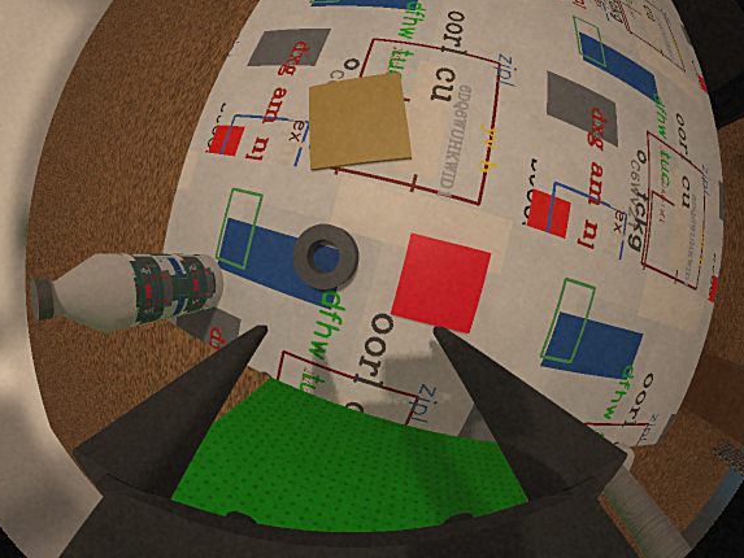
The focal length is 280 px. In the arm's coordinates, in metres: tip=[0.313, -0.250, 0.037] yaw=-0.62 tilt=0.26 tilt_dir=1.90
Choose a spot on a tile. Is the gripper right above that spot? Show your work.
Tile: at (440, 283)
Spot straight below the gripper: (376, 298)
Gap right in the image ~ 0.060 m
Gap up in the image ~ 0.017 m
Image right, in the arm's axes = (cos(yaw), sin(yaw)) = (cos(-0.62), sin(-0.62)) = (0.814, -0.581)
Image up, in the arm's axes = (-sin(yaw), cos(yaw)) = (0.581, 0.814)
Move = gap right * image right + gap up * image up = 0.060 * (0.814, -0.581) + 0.017 * (0.581, 0.814) = (0.059, -0.021) m
Target = tip + move = (0.313, -0.250) + (0.059, -0.021) = (0.372, -0.271) m
Distance to move = sqrt(0.059**2 + (-0.021)**2) = 0.063 m
Lined up (within 0.02 m)? 0.063 >= 0.02, so no
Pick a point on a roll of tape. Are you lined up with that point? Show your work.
Roll of tape: at (308, 256)
Spot straight below the gripper: (376, 298)
Gap right in the image ~ -0.064 m
Gap up in the image ~ 0.040 m
Image right, in the arm's axes = (cos(yaw), sin(yaw)) = (cos(-0.62), sin(-0.62)) = (0.814, -0.581)
Image up, in the arm's axes = (-sin(yaw), cos(yaw)) = (0.581, 0.814)
Move = gap right * image right + gap up * image up = -0.064 * (0.814, -0.581) + 0.040 * (0.581, 0.814) = (-0.029, 0.070) m
Target = tip + move = (0.313, -0.250) + (-0.029, 0.070) = (0.284, -0.180) m
Distance to move = sqrt((-0.029)**2 + 0.070**2) = 0.076 m
Lined up (within 0.02 m)? 0.076 >= 0.02, so no
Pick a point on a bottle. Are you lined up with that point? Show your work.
Bottle: at (129, 290)
Spot straight below the gripper: (376, 298)
Gap right in the image ~ -0.178 m
Gap up in the image ~ 0.012 m
Image right, in the arm's axes = (cos(yaw), sin(yaw)) = (cos(-0.62), sin(-0.62)) = (0.814, -0.581)
Image up, in the arm's axes = (-sin(yaw), cos(yaw)) = (0.581, 0.814)
Move = gap right * image right + gap up * image up = -0.178 * (0.814, -0.581) + 0.012 * (0.581, 0.814) = (-0.138, 0.113) m
Target = tip + move = (0.313, -0.250) + (-0.138, 0.113) = (0.175, -0.137) m
Distance to move = sqrt((-0.138)**2 + 0.113**2) = 0.178 m
Lined up (within 0.02 m)? 0.178 >= 0.02, so no
